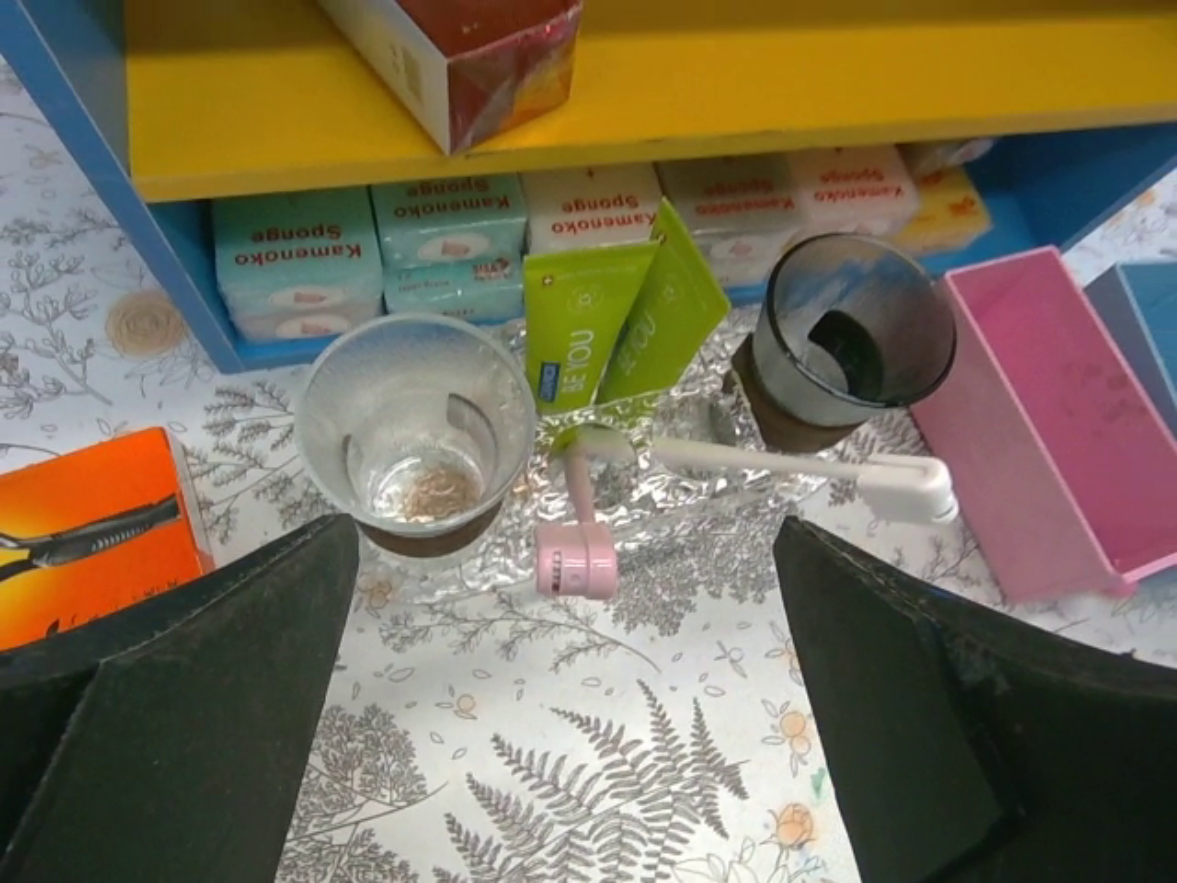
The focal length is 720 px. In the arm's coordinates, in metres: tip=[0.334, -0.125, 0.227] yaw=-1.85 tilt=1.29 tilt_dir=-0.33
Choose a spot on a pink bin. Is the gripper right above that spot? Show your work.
Pink bin: at (1100, 488)
Going straight down, the gripper lands at: (541, 581)
Error right in the picture ≈ 0.322 m
Error up in the picture ≈ 0.093 m
Picture right, in the arm's axes = (cos(yaw), sin(yaw)) = (cos(-1.85), sin(-1.85)) = (-0.276, -0.961)
Picture up, in the arm's axes = (-sin(yaw), cos(yaw)) = (0.961, -0.276)
Move = error right × picture right + error up × picture up = 0.322 × (-0.276, -0.961) + 0.093 × (0.961, -0.276) = (0.001, -0.335) m
Target = tip + move = (0.334, -0.125) + (0.001, -0.335) = (0.335, -0.460) m
Length of the move = √(0.001² + (-0.335)²) = 0.335 m
Lined up (within 0.02 m)? 0.335 ≥ 0.02, so no
